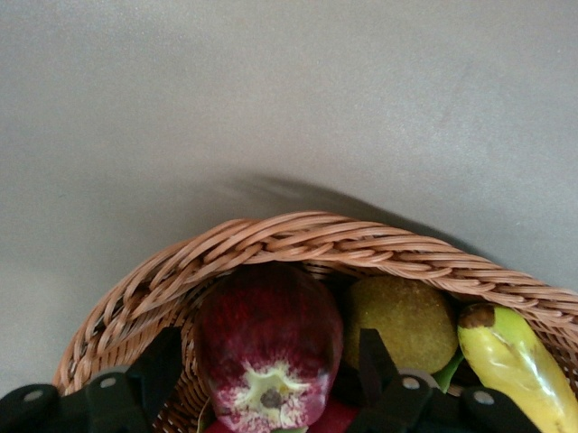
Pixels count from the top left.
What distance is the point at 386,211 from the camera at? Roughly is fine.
8 in
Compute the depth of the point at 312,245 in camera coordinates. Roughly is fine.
6 in
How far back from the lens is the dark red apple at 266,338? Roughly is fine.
5 in
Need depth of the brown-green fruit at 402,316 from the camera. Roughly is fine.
7 in
